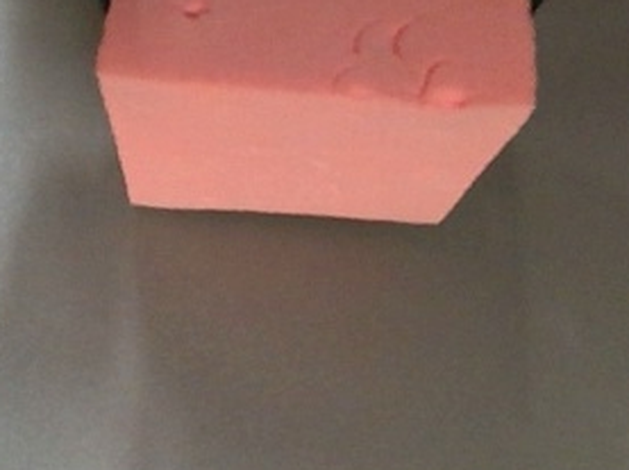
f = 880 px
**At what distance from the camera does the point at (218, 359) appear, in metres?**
0.172 meters

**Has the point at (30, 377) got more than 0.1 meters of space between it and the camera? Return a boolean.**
True

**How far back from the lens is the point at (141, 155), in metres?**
0.148 meters

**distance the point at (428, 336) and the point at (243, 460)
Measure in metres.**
0.045 meters

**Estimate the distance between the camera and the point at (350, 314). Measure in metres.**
0.179 meters

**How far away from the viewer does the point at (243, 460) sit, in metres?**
0.167 meters

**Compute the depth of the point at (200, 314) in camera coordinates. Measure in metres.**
0.174 meters

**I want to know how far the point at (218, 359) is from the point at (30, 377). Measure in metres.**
0.036 meters

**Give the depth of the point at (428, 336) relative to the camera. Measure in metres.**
0.181 meters

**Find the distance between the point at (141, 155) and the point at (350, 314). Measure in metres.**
0.056 meters

